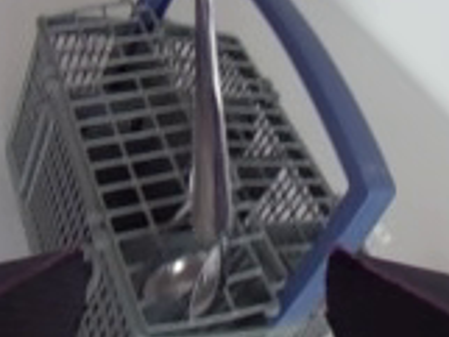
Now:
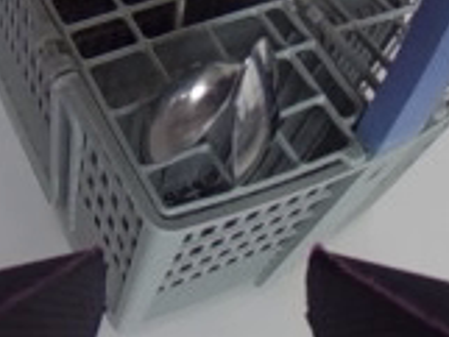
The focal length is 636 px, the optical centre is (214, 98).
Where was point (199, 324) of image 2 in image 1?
out of view
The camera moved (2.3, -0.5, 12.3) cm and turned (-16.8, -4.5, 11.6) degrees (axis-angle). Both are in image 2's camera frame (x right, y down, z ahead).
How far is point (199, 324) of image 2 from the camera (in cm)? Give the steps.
Same point in image 1: out of view, so can't triangulate
Estimated depth ≈ 25.1 cm
